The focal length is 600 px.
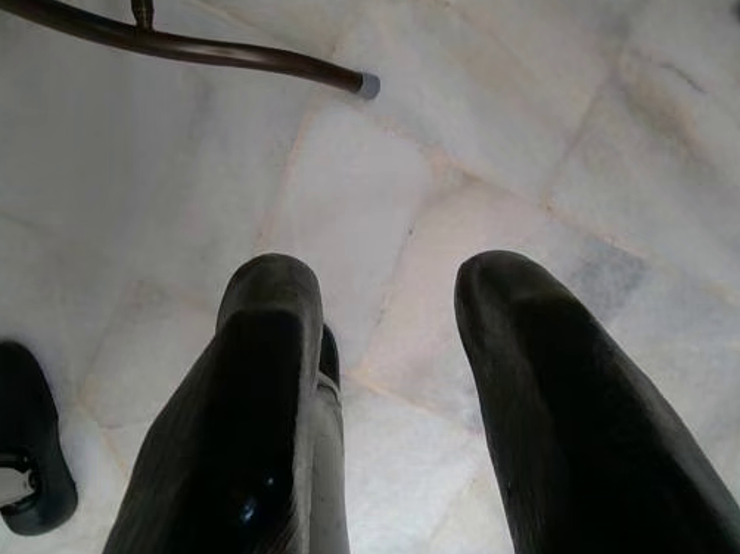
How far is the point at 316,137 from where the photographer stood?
2.073ft

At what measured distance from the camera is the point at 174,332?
629 millimetres

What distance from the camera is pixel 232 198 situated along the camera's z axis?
0.630 metres

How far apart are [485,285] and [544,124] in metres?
0.606

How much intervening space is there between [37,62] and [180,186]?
198 mm

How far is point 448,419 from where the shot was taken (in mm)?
647

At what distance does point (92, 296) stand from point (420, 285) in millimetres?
346

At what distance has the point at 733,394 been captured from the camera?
0.675 meters

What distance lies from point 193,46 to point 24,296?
0.329 metres

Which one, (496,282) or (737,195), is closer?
(496,282)

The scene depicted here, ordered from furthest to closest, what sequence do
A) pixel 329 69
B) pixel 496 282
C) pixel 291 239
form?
pixel 291 239, pixel 329 69, pixel 496 282

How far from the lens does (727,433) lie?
26.63 inches

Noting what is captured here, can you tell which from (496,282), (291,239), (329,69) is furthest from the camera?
(291,239)

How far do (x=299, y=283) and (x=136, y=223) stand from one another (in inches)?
23.12

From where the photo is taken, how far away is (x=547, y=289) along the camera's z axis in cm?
8.1

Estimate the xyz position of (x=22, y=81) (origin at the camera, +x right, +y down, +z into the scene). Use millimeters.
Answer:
(-365, -205, 616)

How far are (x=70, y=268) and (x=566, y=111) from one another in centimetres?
55.8

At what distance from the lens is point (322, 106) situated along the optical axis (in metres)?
0.631

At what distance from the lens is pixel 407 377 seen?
0.643m

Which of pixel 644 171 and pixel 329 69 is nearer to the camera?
pixel 329 69

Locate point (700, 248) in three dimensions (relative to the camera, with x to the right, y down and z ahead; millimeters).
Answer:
(368, -32, 661)

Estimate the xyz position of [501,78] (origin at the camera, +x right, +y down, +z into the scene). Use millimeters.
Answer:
(144, -216, 641)
